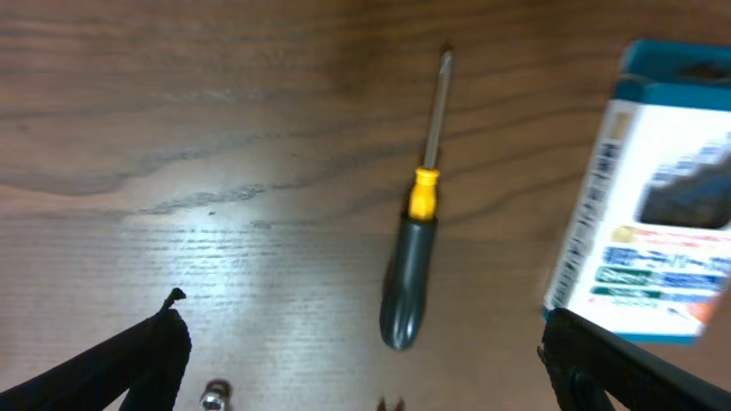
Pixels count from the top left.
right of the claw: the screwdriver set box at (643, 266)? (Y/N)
Y
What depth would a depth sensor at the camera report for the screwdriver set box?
178 mm
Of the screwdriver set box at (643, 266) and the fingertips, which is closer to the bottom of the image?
the fingertips
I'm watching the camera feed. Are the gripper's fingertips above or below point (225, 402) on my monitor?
above
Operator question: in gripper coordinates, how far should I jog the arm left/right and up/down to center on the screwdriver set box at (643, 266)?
right by 136 mm, down by 31 mm
